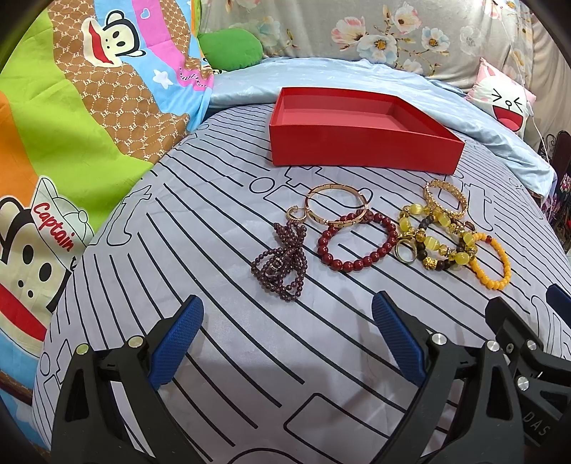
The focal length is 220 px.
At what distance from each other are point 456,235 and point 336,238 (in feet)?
0.402

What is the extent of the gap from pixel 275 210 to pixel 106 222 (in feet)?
0.656

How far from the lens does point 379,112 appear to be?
0.380 meters

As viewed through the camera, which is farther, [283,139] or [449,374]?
[283,139]

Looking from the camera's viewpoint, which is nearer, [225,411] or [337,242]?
[225,411]

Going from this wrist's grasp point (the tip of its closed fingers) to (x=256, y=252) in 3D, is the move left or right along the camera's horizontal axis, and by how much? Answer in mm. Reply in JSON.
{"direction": "left", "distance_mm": 22}

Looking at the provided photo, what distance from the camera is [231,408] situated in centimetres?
8.9

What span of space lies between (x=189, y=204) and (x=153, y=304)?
107mm

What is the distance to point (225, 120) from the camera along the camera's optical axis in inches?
14.74

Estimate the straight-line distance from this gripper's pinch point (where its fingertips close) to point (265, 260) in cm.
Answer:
3.4

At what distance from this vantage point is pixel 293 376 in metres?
0.103

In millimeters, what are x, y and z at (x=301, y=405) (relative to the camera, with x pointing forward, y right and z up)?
(90, 8, -93)

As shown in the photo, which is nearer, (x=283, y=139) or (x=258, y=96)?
(x=283, y=139)

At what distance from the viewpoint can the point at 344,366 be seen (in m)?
0.104

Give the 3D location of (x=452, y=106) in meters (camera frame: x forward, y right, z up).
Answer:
(0.462, 0.535, 0.404)

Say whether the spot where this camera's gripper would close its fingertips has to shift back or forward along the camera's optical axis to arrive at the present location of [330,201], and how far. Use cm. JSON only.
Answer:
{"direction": "forward", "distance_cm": 6.7}

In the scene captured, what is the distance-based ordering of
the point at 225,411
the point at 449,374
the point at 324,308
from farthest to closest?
the point at 324,308 → the point at 225,411 → the point at 449,374

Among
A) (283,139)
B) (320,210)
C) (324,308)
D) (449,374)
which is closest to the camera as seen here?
(449,374)

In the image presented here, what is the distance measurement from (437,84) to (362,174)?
116.3 centimetres

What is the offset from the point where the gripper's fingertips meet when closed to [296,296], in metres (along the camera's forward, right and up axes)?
(0.006, 0.007, -0.006)

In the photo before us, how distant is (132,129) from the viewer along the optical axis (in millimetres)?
291

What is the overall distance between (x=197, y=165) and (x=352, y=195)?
19.1cm

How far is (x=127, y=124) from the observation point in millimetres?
280

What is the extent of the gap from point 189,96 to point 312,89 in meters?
0.282

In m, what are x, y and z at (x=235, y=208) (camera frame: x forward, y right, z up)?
(0.196, -0.045, 0.021)

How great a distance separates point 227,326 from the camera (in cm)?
12.4

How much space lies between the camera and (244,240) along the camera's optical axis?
6.74 inches
